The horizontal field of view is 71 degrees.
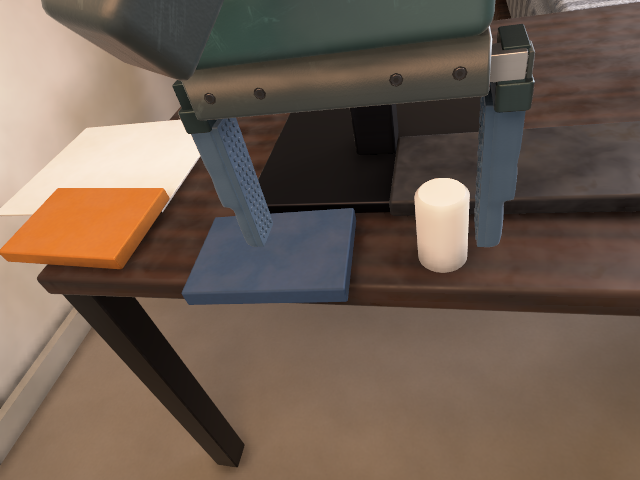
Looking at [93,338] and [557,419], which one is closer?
[557,419]

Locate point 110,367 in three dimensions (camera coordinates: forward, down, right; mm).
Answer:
(1446, 415, -682)

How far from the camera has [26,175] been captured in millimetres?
1410

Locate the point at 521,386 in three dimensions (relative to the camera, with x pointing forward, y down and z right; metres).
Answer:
(1.141, 0.376, 0.517)

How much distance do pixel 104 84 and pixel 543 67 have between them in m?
1.58

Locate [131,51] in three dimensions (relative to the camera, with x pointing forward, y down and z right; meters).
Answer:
(0.086, -0.037, -0.037)

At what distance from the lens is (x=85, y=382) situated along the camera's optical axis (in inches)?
55.97

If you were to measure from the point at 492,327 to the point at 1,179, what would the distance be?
4.970 feet

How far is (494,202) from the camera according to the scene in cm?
19.4

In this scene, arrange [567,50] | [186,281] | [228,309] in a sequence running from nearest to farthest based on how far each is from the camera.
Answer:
1. [186,281]
2. [567,50]
3. [228,309]

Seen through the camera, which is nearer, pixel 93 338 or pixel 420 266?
pixel 420 266

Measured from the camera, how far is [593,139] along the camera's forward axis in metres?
0.58

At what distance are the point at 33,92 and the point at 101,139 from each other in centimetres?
72.6

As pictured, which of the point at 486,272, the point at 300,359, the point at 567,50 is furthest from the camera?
the point at 300,359

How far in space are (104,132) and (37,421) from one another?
95.8 centimetres

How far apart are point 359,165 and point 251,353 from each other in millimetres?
896

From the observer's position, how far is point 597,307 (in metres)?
0.46

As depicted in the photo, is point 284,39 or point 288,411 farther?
point 288,411

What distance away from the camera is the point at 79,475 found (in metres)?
1.20

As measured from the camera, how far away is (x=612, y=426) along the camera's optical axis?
40.65 inches

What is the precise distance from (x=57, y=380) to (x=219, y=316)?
0.55 metres

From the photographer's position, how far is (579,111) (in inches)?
26.95

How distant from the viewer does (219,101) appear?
0.562ft
